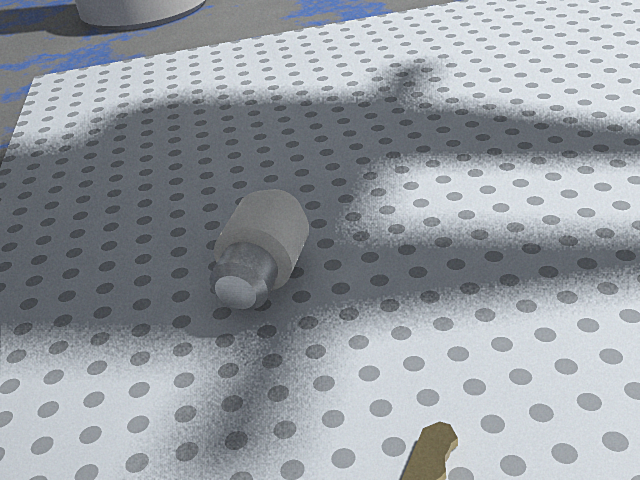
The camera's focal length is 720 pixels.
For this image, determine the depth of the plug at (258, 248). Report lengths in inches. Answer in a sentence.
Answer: Its depth is about 8 inches.
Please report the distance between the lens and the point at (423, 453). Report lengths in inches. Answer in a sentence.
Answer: The depth is 6 inches.
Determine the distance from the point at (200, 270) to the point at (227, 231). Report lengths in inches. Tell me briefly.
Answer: Roughly 1 inch in a straight line.
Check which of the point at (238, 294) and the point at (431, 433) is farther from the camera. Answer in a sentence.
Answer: It would be the point at (238, 294).
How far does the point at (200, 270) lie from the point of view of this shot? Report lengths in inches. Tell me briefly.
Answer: Estimated at 9 inches.
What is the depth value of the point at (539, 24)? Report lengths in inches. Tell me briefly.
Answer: Roughly 14 inches.
